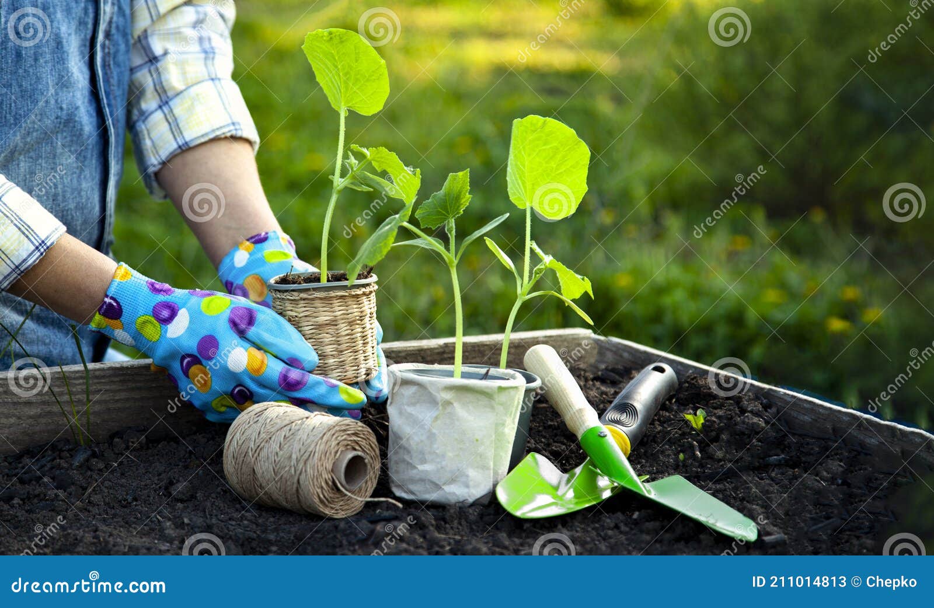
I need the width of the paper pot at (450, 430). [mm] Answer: I'd estimate 102mm.
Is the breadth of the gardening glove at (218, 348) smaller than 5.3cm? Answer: no
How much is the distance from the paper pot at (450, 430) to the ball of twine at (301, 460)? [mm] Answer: Just about 106mm.
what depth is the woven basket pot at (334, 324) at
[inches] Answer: Depth: 36.9in.
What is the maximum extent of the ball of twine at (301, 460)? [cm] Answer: Maybe 11.0cm.
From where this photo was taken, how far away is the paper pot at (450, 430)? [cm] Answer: Roughly 86.3cm.
